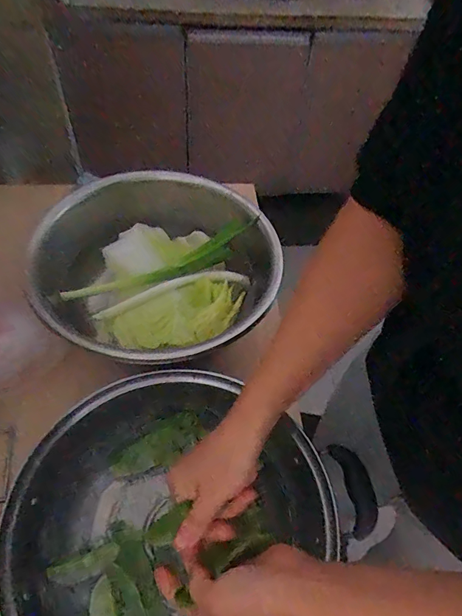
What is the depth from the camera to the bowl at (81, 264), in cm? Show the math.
Edge pixels: (28, 267), (283, 267)
True size parallel to the image plane: about 31.3 cm
Size in the image = 283 - 28 = 255 px
Focal length: about 400 px
Depth = focal length * true size / size in the image = 400 * 31.3 / 255 = 49.1 cm
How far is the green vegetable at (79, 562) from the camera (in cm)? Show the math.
Edge pixels: (47, 577), (119, 549)
True size parallel to the image plane: about 6.6 cm
Size in the image = sqrt((119 - 47)^2 + (577 - 549)^2) = 77 px
Depth = focal length * true size / size in the image = 400 * 6.6 / 77 = 34.3 cm
